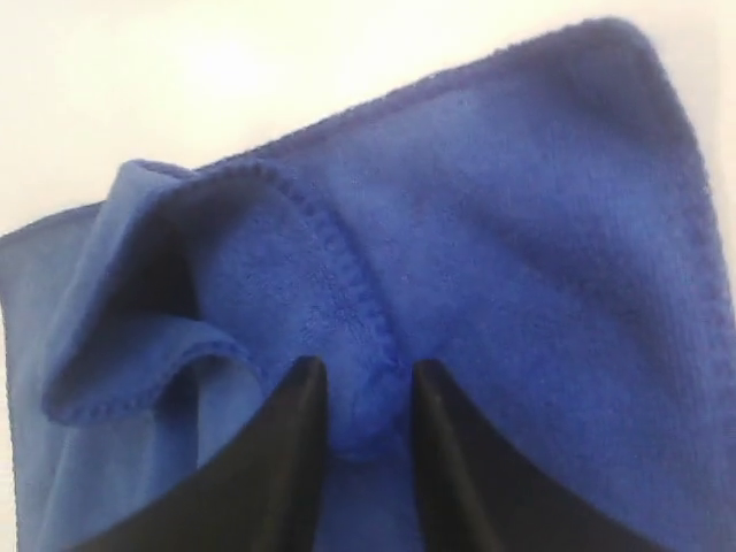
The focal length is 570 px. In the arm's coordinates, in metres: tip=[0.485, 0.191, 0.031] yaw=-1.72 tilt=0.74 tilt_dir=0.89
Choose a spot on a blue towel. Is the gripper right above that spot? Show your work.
Blue towel: at (501, 219)
Going straight down, the gripper lands at: (372, 397)
Gap right in the image ≈ 0.022 m
Gap up in the image ≈ 0.039 m
Image right, in the arm's axes = (cos(yaw), sin(yaw)) = (cos(-1.72), sin(-1.72)) = (-0.149, -0.989)
Image up, in the arm's axes = (-sin(yaw), cos(yaw)) = (0.989, -0.149)
Move = gap right · image right + gap up · image up = 0.022 · (-0.149, -0.989) + 0.039 · (0.989, -0.149) = (0.035, -0.028) m
Goal = tip + move = (0.485, 0.191) + (0.035, -0.028) = (0.520, 0.163) m
Distance to move = √(0.035² + (-0.028)²) = 0.045 m
Lined up (within 0.02 m)? 0.045 ≥ 0.02, so no
